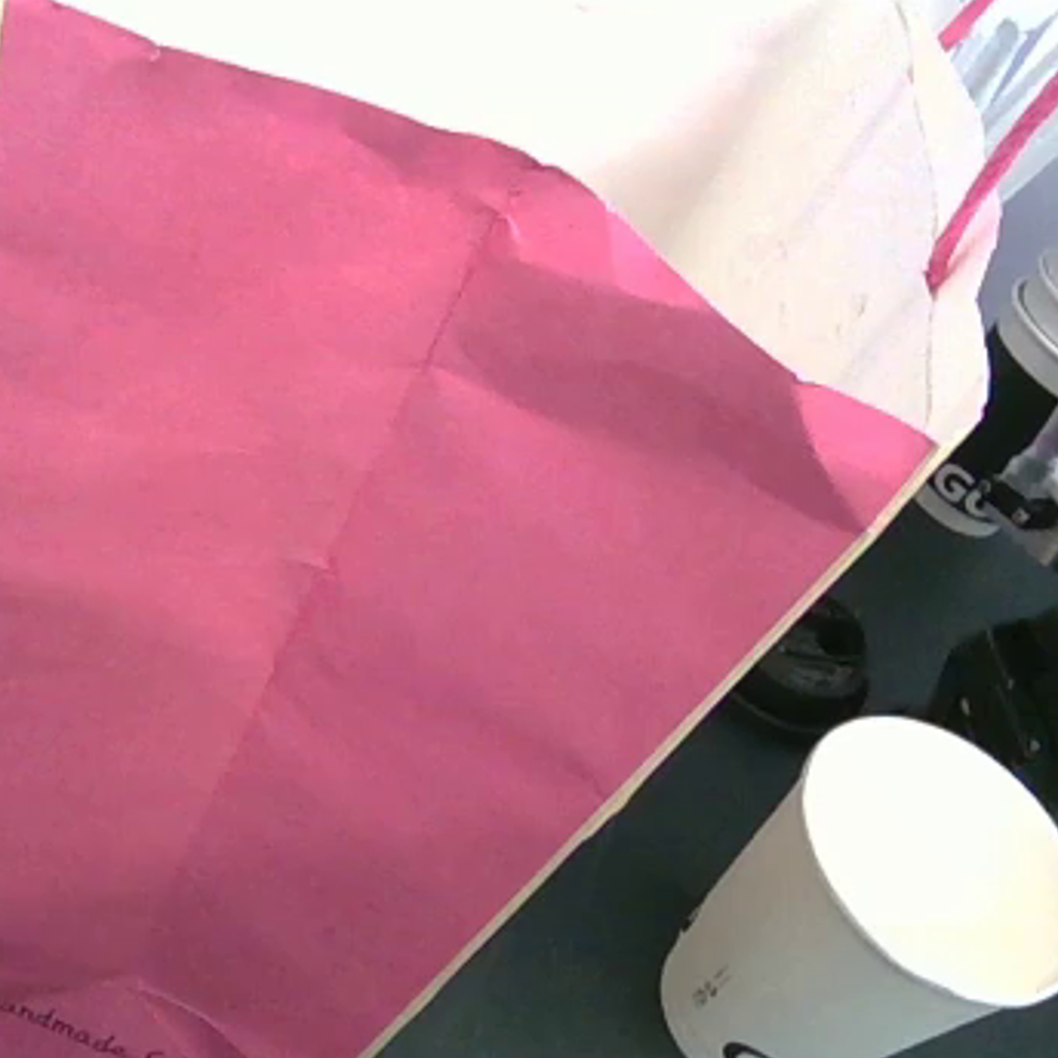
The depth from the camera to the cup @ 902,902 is 12.0 inches.
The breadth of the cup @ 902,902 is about 3.0 inches.
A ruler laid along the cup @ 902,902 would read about 4.8 inches.
